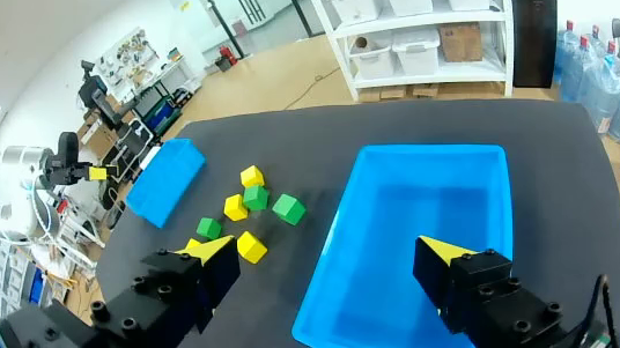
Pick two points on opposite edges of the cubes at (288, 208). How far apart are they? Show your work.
Physical size ≈ 4.5 cm
Edge pixels: (276, 200), (302, 218)
Size in pixels = √((302 − 276)² + (218 − 200)²) = 32 px
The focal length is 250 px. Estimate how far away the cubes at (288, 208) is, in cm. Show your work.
Distance from the camera = focal length × physical size ÷ size in pixels = 250 × 4.5 ÷ 32 = 35.2 cm
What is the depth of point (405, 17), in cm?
118.5
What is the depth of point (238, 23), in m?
3.409
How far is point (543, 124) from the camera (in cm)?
28.6
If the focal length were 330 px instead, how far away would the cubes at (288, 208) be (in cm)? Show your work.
Distance from the camera = focal length × physical size ÷ size in pixels = 330 × 4.5 ÷ 32 = 46.4 cm
